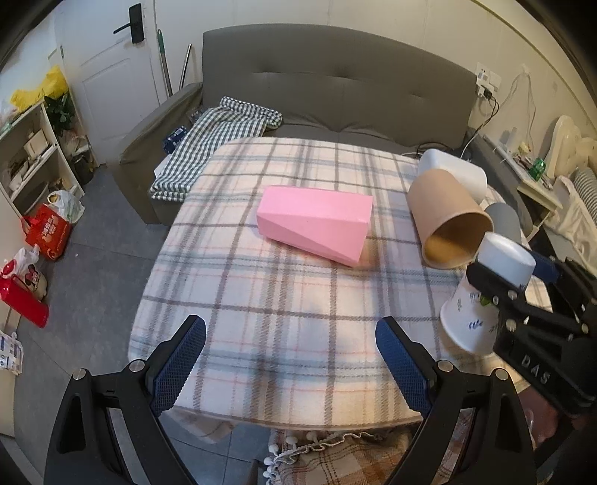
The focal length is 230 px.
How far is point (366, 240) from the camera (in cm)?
23.5
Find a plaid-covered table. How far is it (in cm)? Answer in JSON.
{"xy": [261, 299], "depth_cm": 19.3}
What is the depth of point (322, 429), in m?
0.137
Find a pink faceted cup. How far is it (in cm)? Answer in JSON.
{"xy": [317, 224], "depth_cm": 18.1}
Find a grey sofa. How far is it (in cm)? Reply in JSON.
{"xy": [336, 86], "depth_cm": 67.9}
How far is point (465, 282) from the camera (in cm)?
14.5
